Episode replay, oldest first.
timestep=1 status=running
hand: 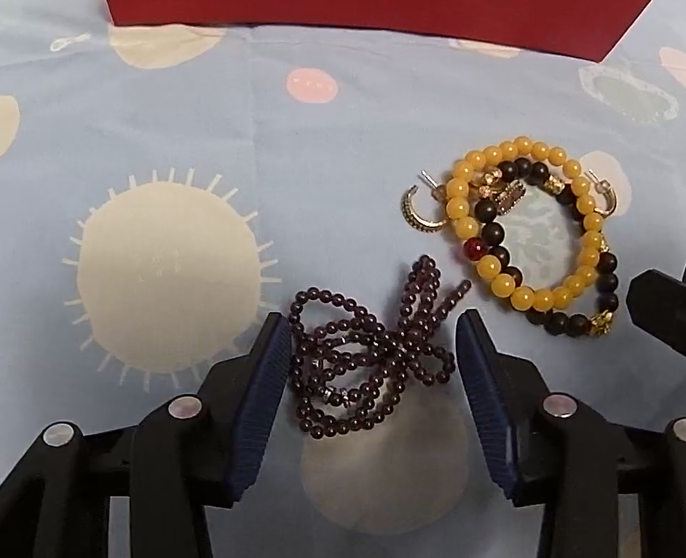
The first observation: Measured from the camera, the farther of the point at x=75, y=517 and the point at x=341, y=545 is the point at x=341, y=545.
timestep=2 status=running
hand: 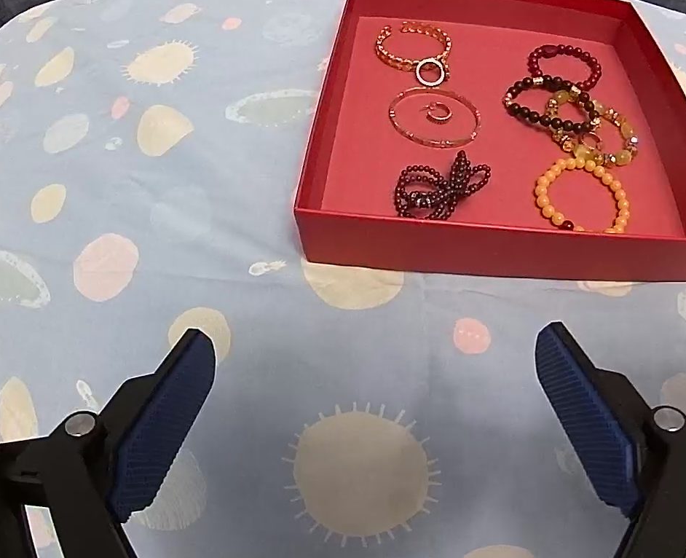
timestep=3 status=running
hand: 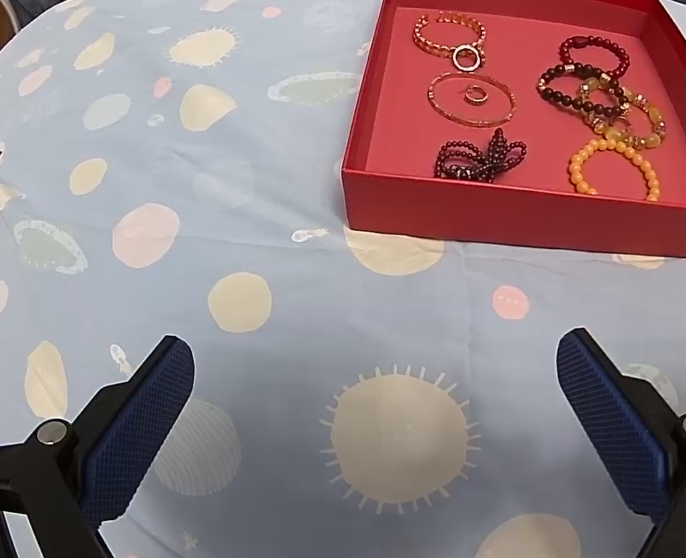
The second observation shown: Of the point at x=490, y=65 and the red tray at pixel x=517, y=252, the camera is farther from the point at x=490, y=65.
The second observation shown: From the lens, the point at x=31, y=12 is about 41 centimetres away.
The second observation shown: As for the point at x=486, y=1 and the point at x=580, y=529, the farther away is the point at x=486, y=1.
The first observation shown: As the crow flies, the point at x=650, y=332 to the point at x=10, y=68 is 26 centimetres.
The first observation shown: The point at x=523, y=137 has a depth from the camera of 15 centimetres.
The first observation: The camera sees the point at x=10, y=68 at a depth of 14 centimetres.
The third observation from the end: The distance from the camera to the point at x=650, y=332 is 11 centimetres.
